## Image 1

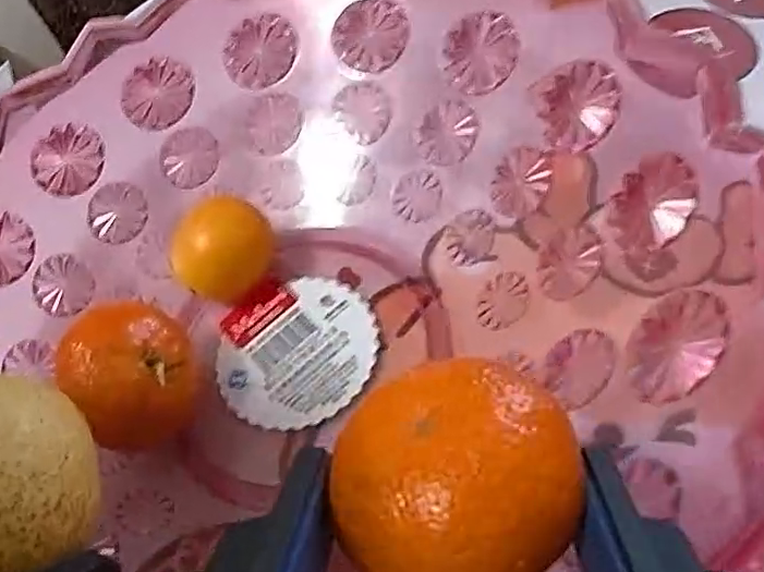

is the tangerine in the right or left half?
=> left
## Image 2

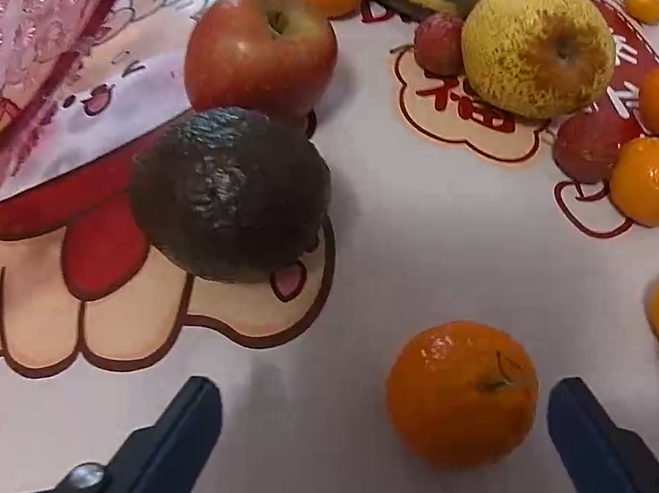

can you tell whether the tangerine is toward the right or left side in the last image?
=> right
